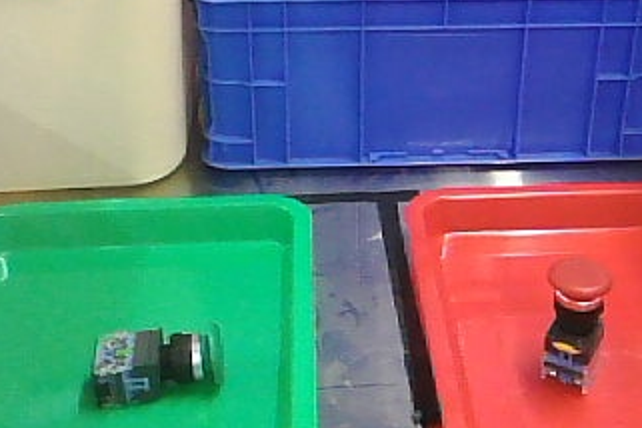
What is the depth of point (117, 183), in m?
0.83
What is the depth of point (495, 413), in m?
0.61
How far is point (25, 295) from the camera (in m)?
0.72
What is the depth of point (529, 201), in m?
0.78
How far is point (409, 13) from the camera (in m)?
0.82
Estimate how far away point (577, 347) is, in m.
0.61
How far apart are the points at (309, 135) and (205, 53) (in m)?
0.11
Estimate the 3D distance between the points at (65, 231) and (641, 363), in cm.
43.5
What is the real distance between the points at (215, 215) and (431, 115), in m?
0.21
